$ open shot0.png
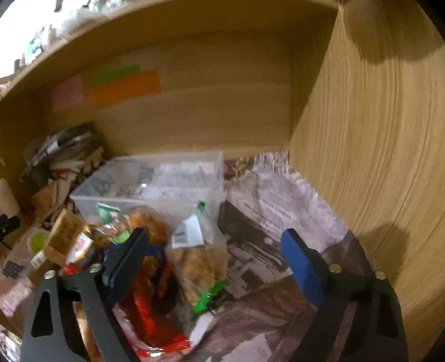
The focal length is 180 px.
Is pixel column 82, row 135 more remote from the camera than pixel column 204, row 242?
yes
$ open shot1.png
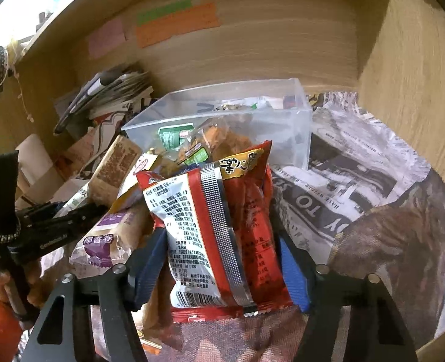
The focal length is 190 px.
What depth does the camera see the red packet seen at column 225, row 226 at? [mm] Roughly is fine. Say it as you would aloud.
ninety-two millimetres
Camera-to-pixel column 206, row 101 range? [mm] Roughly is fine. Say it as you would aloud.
three hundred seventy-six millimetres
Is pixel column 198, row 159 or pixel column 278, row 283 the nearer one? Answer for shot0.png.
pixel column 278, row 283
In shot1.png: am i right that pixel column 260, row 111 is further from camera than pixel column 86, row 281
yes
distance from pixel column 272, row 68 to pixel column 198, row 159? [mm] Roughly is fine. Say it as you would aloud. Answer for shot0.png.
two hundred seventy-six millimetres
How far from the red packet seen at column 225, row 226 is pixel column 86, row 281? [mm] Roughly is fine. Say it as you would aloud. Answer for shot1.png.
seventy-five millimetres
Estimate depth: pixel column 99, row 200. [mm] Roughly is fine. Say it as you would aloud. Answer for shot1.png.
one hundred seventy-two millimetres
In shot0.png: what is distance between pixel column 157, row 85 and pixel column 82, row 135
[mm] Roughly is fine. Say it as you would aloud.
two hundred forty-five millimetres
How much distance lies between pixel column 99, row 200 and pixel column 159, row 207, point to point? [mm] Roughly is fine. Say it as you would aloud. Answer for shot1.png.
one hundred eighteen millimetres
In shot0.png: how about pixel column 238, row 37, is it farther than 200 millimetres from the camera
yes
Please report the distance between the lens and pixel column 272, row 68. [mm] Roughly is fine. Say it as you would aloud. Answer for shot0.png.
three hundred fifty-two millimetres
